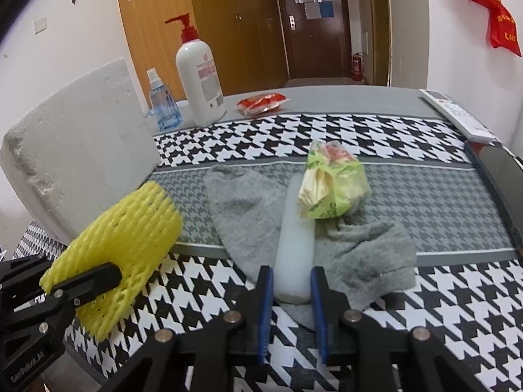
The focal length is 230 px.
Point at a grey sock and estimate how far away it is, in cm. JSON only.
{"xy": [253, 216], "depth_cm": 16.6}
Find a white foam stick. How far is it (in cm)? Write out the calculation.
Pixel: (295, 235)
Opposite edges: (279, 237), (314, 240)
Span in the image = √((314 − 279)² + (240 − 237)²) = 35 px
Real span ≈ 2.2 cm
Distance from the camera = focal length × real span / span in the image = 230 × 2.2 / 35 = 14.5 cm
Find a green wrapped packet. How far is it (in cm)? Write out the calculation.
Pixel: (334, 187)
Opposite edges: (302, 180), (367, 179)
Span in the image = √((367 − 302)² + (180 − 179)²) = 65 px
Real span ≈ 4.4 cm
Distance from the camera = focal length × real span / span in the image = 230 × 4.4 / 65 = 15.6 cm
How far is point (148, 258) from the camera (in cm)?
13.1
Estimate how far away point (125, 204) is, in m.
0.114
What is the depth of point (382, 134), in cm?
24.9
